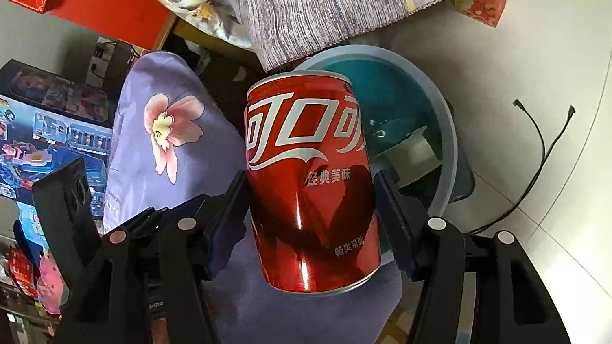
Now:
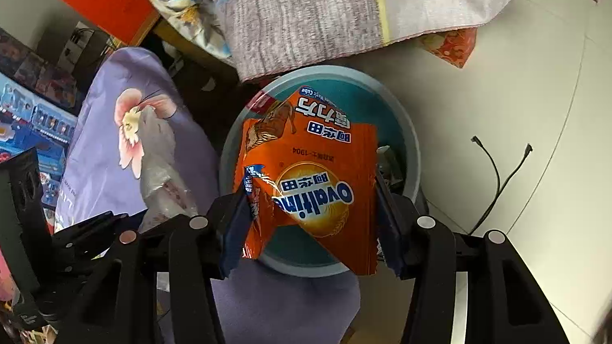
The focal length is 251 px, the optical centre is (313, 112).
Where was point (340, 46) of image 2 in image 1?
[362, 21]
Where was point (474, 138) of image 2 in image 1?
[516, 102]
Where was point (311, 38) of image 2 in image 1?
[329, 17]
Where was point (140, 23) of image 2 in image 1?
[158, 28]
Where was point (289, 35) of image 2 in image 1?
[306, 17]
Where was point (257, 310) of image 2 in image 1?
[295, 308]
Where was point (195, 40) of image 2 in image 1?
[216, 34]
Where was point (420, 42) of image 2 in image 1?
[450, 3]
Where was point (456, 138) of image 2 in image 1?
[498, 103]
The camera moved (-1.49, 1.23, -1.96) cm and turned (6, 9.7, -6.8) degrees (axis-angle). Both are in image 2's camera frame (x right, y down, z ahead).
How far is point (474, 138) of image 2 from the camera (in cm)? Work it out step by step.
Match in image 1: (516, 102)
Lens distortion: too large to triangulate
Depth by eye ≈ 55.2 cm
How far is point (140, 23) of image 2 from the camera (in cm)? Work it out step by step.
Match in image 1: (158, 28)
Lens distortion: too large to triangulate
Depth by eye ≈ 51.5 cm
